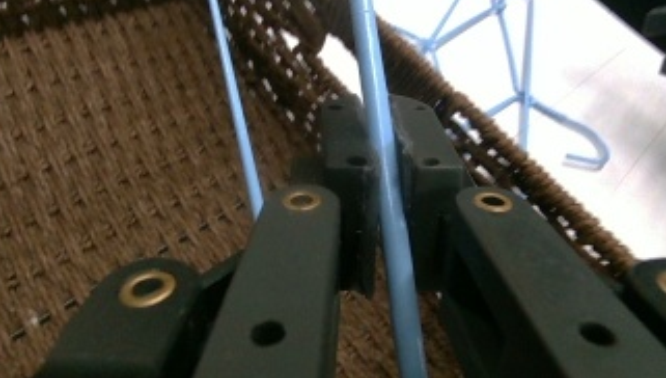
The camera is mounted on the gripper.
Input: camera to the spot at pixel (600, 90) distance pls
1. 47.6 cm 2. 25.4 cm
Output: 1
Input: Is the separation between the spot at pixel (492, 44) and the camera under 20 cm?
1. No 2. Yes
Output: 1
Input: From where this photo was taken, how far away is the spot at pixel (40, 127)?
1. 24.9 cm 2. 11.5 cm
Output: 1
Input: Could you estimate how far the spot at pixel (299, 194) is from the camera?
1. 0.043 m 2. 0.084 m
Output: 2
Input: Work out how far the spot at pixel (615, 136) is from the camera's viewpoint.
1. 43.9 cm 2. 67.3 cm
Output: 1
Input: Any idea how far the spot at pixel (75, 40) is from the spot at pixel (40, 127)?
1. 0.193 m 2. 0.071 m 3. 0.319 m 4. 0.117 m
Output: 2
